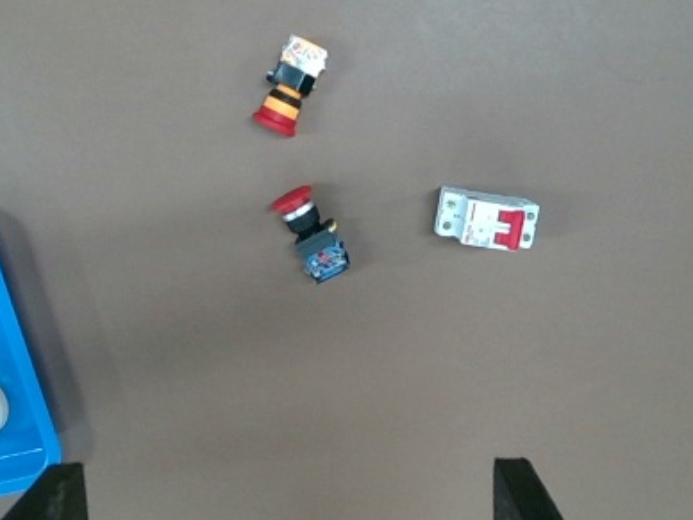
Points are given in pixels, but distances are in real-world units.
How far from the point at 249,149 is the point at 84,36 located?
168 mm

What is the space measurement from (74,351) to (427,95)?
1.295 ft

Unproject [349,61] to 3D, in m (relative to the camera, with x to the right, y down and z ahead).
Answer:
(0.002, -0.166, 0.569)

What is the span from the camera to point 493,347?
0.623 m

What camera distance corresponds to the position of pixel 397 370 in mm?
632

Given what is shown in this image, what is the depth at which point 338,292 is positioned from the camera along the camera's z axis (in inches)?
24.27

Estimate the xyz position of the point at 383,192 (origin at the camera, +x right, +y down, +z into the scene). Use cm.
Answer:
(3.1, -5.9, 59.4)

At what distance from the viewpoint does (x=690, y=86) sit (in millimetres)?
564

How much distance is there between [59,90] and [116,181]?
91mm

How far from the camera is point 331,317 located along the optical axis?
62.2 cm

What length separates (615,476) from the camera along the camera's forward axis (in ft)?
2.128

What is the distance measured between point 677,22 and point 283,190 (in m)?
0.353

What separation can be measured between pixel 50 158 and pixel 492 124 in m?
0.382

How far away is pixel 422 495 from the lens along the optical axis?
0.660 m

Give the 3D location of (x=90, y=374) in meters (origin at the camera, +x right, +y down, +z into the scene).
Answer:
(-0.238, 0.106, 0.644)

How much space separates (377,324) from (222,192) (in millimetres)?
180

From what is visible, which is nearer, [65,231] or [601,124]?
[601,124]

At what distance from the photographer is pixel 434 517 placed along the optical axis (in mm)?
666

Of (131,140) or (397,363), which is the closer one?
(131,140)

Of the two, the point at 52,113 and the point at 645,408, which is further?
the point at 645,408

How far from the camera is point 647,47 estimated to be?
0.557 meters
